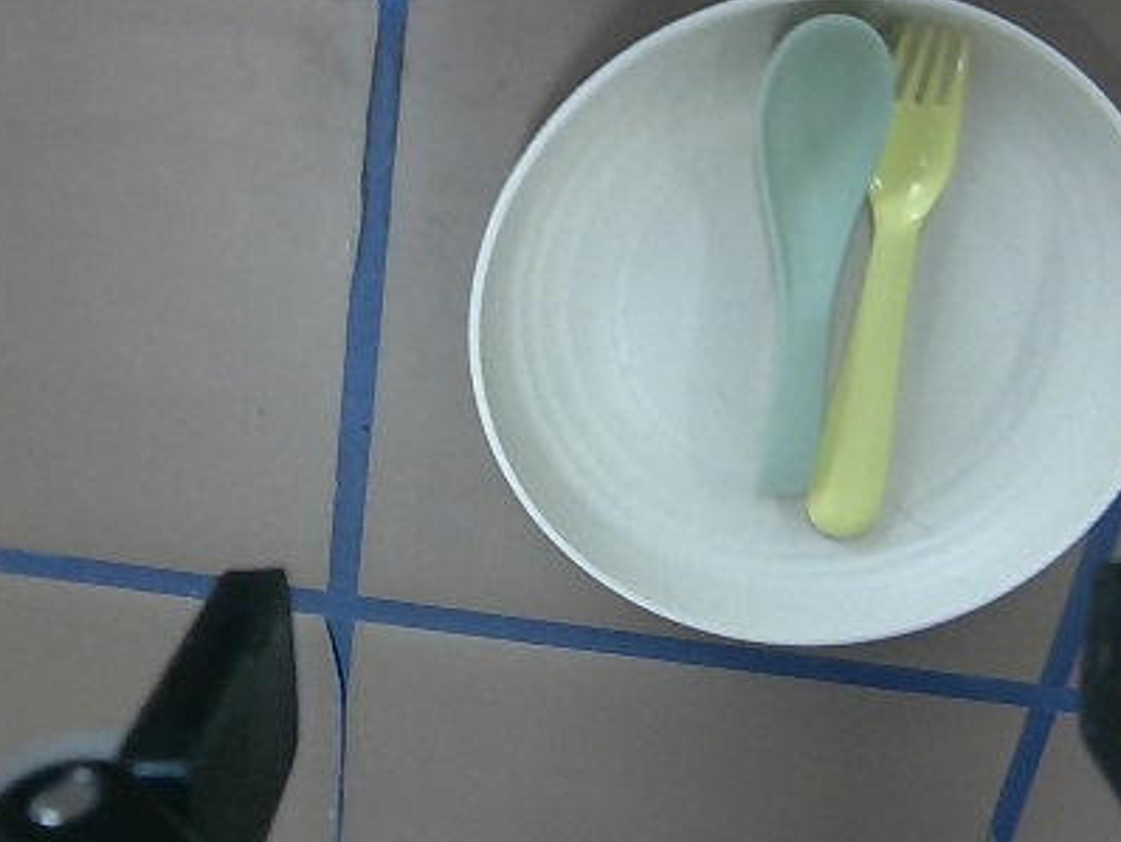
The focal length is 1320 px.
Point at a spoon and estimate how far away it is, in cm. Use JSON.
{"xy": [829, 83], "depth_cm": 35.2}
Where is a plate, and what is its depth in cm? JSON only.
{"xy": [621, 305], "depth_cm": 39.5}
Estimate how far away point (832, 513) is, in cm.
40.4
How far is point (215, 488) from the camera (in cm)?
41.6
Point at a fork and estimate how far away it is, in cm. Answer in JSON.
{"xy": [916, 164], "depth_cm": 36.0}
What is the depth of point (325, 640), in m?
0.437
